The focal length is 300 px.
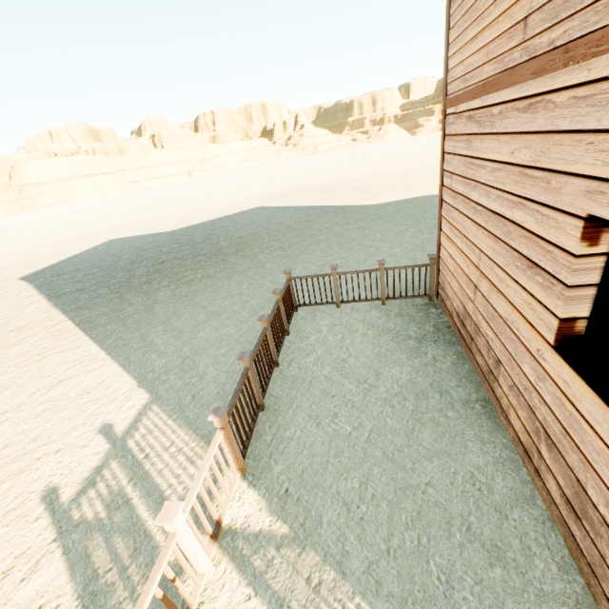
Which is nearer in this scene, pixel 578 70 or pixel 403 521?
pixel 578 70

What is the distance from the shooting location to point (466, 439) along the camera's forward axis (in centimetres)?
364

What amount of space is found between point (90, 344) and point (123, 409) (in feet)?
10.5

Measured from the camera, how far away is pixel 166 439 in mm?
4387

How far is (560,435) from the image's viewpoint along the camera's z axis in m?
2.57

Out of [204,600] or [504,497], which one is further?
[504,497]

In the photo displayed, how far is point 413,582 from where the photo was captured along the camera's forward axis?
2572mm

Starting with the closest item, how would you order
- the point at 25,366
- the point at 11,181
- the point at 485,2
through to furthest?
the point at 485,2
the point at 25,366
the point at 11,181

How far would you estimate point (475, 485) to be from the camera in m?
3.17

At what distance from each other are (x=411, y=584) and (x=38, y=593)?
11.6 ft

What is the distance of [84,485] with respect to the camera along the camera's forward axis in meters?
3.93

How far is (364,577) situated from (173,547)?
1.65m

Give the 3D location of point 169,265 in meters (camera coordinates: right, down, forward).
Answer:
(-5.46, -1.56, 12.35)

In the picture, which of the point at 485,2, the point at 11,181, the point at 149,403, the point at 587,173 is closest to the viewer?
the point at 587,173

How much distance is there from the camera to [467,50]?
3900 mm

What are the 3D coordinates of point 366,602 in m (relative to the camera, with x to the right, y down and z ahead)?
(0.51, 2.46, 2.51)

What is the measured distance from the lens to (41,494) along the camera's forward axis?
392 cm

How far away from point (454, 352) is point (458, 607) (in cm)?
331

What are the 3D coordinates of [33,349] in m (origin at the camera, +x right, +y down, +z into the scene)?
(-6.80, 1.13, 7.64)

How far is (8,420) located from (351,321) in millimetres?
6509

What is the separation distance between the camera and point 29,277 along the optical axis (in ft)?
47.9

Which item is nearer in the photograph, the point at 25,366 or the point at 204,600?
the point at 204,600

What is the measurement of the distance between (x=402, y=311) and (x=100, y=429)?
19.0 feet
